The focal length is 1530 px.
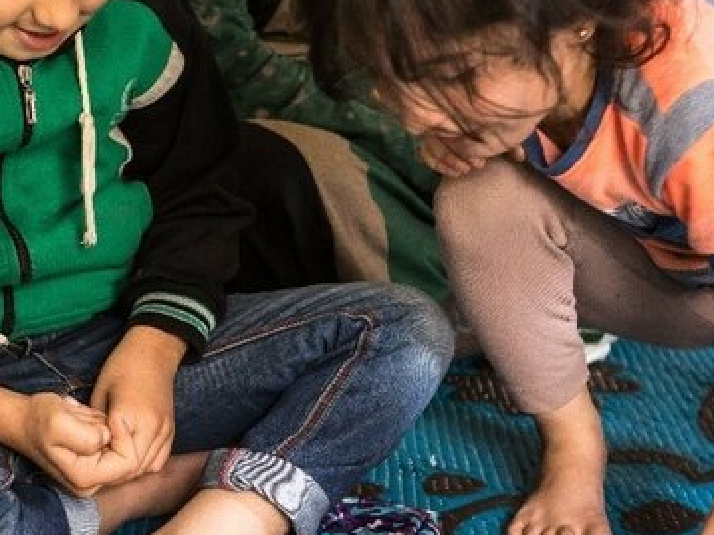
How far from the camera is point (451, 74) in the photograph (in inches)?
42.5

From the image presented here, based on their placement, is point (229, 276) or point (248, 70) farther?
point (248, 70)

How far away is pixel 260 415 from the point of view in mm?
1352

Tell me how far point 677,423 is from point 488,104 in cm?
57

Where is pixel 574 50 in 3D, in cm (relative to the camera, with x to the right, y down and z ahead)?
(16, -16, 113)

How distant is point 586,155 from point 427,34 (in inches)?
8.2

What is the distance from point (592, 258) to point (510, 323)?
10cm

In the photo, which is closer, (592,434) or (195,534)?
(195,534)

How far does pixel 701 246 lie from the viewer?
114 cm

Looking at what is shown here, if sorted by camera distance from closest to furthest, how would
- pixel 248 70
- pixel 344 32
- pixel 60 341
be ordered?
1. pixel 344 32
2. pixel 60 341
3. pixel 248 70

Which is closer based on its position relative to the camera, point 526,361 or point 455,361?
point 526,361

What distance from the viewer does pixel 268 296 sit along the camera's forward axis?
1.38m

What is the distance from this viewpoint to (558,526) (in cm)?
129

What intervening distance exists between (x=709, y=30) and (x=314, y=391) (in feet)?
1.39

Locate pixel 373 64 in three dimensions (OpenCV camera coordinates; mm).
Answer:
(11, -145, 1096)

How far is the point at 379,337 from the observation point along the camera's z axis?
1297 millimetres

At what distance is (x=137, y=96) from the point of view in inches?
51.6

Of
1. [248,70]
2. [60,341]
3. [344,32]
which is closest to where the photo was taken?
[344,32]

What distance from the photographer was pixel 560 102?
3.89 ft

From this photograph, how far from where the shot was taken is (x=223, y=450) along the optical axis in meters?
1.25

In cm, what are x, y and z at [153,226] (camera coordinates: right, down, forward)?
(-18, -4, 135)

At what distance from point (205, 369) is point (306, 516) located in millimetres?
168

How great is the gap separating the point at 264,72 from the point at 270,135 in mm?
112
